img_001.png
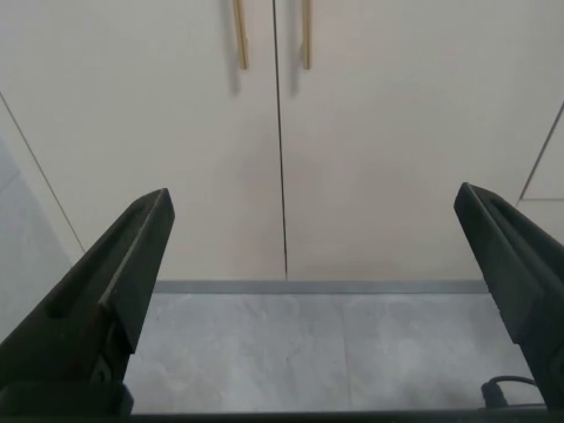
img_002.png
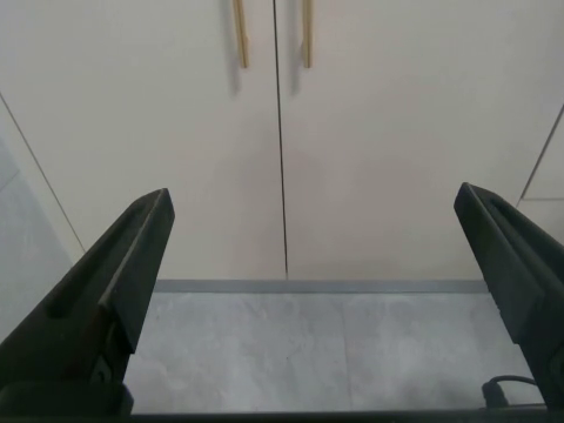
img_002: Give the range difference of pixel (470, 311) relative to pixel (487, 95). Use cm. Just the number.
30.7
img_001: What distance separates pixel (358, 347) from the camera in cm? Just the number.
77.6
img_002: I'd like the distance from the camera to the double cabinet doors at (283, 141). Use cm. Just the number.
57.6
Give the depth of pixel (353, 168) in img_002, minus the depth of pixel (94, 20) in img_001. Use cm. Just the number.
12.8
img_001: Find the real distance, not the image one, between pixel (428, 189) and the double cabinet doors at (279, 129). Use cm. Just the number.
26.9
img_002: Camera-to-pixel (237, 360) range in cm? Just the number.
76.4
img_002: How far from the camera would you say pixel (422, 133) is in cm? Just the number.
55.8
